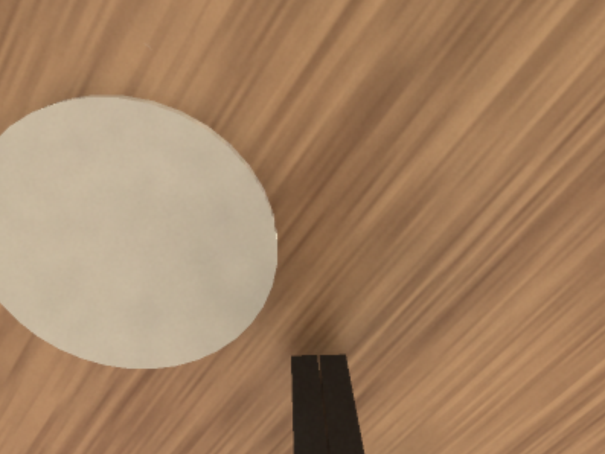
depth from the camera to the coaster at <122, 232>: approx. 5.6 inches
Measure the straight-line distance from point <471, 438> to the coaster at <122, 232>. approx. 6.5 inches
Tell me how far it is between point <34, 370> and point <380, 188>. approx. 5.9 inches
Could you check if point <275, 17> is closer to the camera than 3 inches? nope
